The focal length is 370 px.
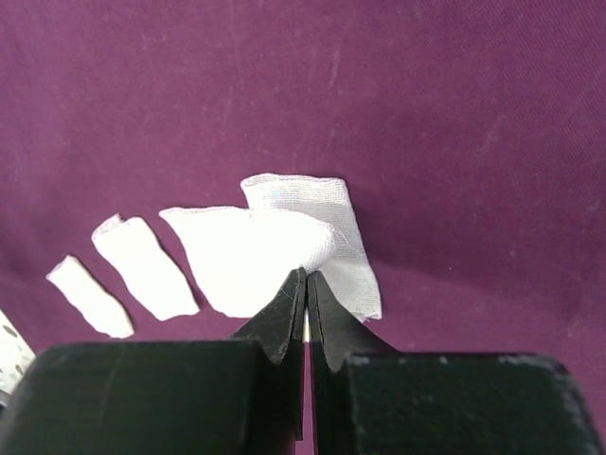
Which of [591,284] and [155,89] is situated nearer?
[591,284]

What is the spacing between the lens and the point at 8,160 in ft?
0.72

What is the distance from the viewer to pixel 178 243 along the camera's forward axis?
199 millimetres

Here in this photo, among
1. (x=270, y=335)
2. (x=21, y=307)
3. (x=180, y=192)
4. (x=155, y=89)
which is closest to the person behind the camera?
(x=270, y=335)

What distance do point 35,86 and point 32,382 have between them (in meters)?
0.20

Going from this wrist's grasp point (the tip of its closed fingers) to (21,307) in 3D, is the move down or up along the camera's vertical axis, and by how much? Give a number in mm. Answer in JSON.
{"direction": "down", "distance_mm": 46}

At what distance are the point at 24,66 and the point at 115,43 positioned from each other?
63 millimetres

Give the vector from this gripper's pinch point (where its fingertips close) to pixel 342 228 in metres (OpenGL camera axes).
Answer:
(0.014, 0.020, -0.005)

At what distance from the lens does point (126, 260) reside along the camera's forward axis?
0.22m

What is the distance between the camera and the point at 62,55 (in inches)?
6.43

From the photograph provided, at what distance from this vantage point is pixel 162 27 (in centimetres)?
13.8

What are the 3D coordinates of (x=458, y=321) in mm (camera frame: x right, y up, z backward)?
(62, -37, -156)

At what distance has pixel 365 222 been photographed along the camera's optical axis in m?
0.15

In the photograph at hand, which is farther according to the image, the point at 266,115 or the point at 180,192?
the point at 180,192

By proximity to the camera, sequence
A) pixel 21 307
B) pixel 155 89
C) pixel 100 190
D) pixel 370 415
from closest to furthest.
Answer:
1. pixel 370 415
2. pixel 155 89
3. pixel 100 190
4. pixel 21 307

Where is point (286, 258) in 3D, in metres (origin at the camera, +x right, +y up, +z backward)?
(-0.010, -0.011, -0.159)

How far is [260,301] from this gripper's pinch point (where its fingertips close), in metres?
0.06

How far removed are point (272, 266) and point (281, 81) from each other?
3.26 inches

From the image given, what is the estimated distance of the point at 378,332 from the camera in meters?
0.18

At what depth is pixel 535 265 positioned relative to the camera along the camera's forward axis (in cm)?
13.2

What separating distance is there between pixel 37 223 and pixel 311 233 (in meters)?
0.20

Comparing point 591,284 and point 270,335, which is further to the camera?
point 591,284

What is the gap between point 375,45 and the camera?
116mm

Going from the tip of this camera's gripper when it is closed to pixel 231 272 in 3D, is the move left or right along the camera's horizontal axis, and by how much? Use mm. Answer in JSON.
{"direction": "left", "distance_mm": 40}

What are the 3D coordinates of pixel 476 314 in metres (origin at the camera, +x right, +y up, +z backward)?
(0.068, -0.033, -0.151)

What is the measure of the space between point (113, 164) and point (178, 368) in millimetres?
183

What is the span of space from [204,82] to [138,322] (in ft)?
0.60
